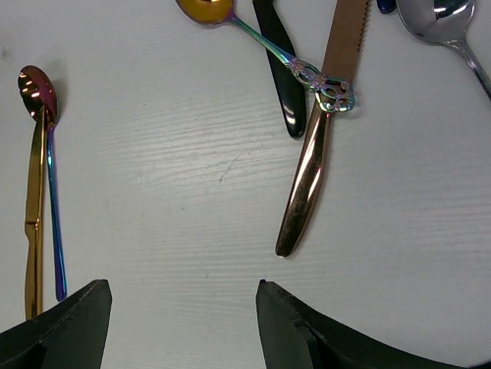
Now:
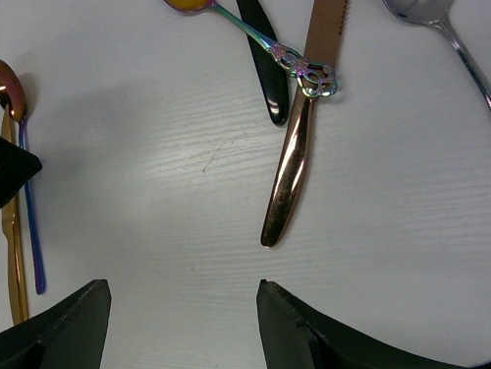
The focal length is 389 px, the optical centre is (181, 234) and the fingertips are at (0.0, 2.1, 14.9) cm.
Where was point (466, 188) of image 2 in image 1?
[480, 205]
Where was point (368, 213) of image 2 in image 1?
[382, 226]
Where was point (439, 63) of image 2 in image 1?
[455, 82]
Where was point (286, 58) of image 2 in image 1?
[304, 73]
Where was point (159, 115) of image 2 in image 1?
[178, 125]
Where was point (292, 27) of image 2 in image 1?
[311, 42]
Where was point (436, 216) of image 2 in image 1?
[449, 232]
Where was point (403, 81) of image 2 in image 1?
[419, 98]
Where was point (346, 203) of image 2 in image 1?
[360, 216]
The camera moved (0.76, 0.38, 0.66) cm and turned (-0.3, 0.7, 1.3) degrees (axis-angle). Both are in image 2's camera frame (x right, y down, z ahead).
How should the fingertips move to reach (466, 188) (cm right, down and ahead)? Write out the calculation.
In image 1: (480, 205)
Lens distortion: small
Without the rotation = (480, 205) rotated by (0.3, -0.7, -1.3) degrees = (472, 197)
Disparity in y = 197 - 188 = 9 px, too small to triangulate
Estimated depth ~ 19.7 cm
Right of the camera ~ 14.7 cm
Down from the camera ~ -2.4 cm
Offset = (right, down, depth) - fingertips = (14.7, -2.4, 19.7) - (0.0, 2.1, 14.9) = (14.7, -4.5, 4.8) cm
Between the fingers? no
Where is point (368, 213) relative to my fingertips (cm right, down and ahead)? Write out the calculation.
In image 1: (382, 226)
Lens distortion: small
Without the rotation = (382, 226) rotated by (0.3, -0.7, -1.3) degrees = (376, 220)
Disparity in x = 376 - 368 = 8 px, too small to triangulate
Estimated depth ~ 21.8 cm
Right of the camera = (x - centre x) * depth / focal length = (368 - 181) * 21.8 / 389 = 10.5 cm
Down from the camera = (y - centre y) * depth / focal length = (213 - 234) * 21.8 / 389 = -1.2 cm
Offset = (right, down, depth) - fingertips = (10.5, -1.2, 21.8) - (0.0, 2.1, 14.9) = (10.5, -3.3, 6.9) cm
Between the fingers? no
